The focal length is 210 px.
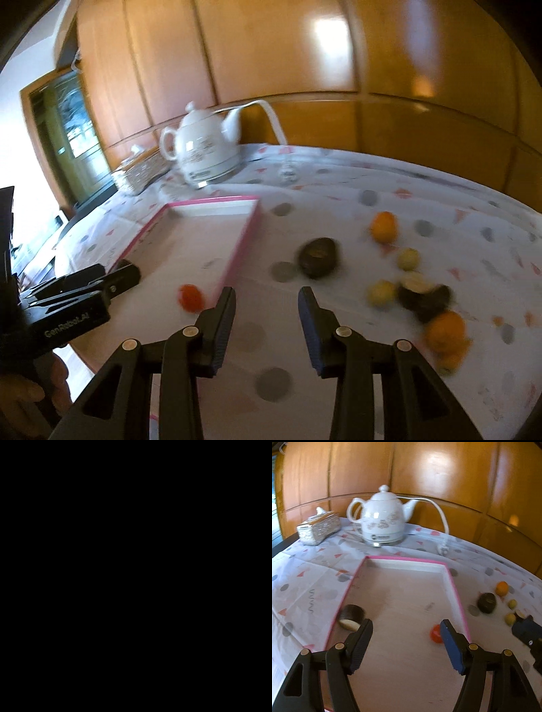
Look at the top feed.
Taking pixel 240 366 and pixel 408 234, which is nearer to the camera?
pixel 240 366

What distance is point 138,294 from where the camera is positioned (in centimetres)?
23.1

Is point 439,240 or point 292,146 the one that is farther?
point 292,146

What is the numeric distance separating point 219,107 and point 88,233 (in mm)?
523

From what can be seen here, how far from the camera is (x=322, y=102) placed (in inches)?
14.70

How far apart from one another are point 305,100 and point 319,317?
0.457m

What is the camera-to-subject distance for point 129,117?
709mm

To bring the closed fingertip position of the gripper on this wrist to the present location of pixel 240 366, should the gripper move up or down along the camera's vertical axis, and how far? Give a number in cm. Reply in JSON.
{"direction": "down", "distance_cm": 7.6}

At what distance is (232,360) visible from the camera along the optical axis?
0.159m

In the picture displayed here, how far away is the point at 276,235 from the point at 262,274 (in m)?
0.065

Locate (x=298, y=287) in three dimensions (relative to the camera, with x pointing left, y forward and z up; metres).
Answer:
(-0.034, 0.209, -0.053)

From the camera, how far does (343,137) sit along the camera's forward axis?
404 mm

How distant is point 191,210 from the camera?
348mm

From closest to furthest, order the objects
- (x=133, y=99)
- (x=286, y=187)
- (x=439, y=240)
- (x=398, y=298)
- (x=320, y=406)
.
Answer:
(x=320, y=406) < (x=398, y=298) < (x=439, y=240) < (x=286, y=187) < (x=133, y=99)

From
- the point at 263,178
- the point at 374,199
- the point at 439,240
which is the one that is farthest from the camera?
the point at 263,178

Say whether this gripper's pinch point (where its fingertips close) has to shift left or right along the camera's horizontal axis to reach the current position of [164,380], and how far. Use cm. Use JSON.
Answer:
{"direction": "left", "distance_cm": 3.3}

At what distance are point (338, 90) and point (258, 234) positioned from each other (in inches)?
13.64

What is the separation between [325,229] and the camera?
270 mm

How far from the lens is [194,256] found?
27.0cm

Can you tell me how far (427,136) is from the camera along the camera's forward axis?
0.957 ft

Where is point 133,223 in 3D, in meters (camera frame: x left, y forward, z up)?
(0.298, 0.400, 0.028)

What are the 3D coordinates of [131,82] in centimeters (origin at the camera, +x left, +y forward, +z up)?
(56.7, 55.6, 64.8)

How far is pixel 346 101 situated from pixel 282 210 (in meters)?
0.284

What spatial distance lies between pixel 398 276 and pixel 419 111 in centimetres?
33.9

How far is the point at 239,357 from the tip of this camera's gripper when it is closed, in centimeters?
8.2

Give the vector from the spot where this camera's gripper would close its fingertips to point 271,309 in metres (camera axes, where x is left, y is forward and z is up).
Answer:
(-0.005, 0.065, -0.036)

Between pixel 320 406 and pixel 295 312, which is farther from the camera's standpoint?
pixel 295 312
